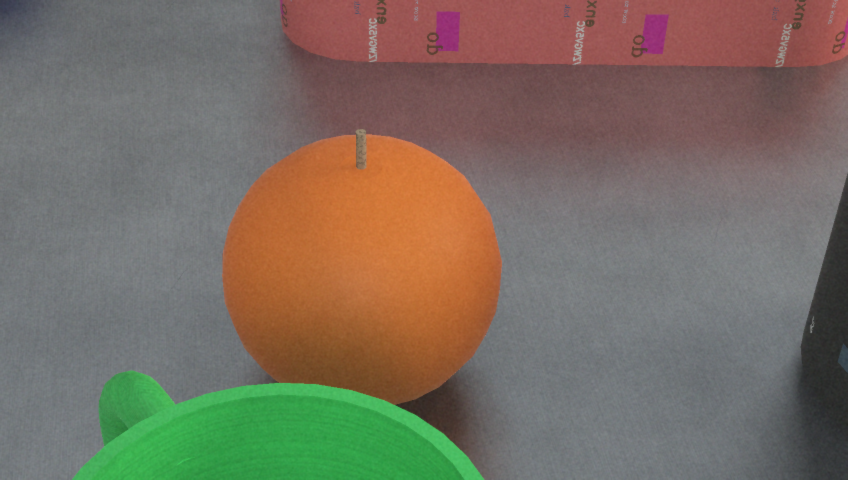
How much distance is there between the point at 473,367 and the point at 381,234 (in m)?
0.07

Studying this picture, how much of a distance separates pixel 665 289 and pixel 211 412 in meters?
0.19

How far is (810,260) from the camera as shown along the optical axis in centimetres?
39.7

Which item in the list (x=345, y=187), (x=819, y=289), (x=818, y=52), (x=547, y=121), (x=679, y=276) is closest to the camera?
(x=345, y=187)

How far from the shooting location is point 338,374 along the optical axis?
0.31 meters

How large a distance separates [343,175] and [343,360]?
0.146ft

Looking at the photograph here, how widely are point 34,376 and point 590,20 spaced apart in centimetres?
23.5

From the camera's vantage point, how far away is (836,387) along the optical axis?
13.15 inches

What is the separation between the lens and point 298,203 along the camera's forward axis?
31.1 cm

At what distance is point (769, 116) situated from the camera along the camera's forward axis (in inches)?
18.07

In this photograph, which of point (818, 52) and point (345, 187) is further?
point (818, 52)

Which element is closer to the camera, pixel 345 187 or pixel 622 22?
pixel 345 187

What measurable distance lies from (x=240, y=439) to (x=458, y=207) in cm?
9.7

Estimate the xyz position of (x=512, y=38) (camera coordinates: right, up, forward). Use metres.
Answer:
(0.032, 0.073, 0.476)

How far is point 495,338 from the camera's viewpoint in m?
0.37

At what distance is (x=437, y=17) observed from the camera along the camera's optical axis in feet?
1.54

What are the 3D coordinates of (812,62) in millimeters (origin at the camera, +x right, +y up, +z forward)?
(144, 66, 485)

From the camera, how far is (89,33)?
49.3 centimetres

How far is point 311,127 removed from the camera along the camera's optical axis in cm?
44.7

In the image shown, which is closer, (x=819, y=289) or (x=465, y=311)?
(x=465, y=311)

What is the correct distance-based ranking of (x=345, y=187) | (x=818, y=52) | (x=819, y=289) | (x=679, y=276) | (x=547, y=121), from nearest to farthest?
(x=345, y=187), (x=819, y=289), (x=679, y=276), (x=547, y=121), (x=818, y=52)

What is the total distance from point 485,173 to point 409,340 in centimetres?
13.1

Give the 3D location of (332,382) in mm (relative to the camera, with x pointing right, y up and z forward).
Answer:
(-22, -34, 315)
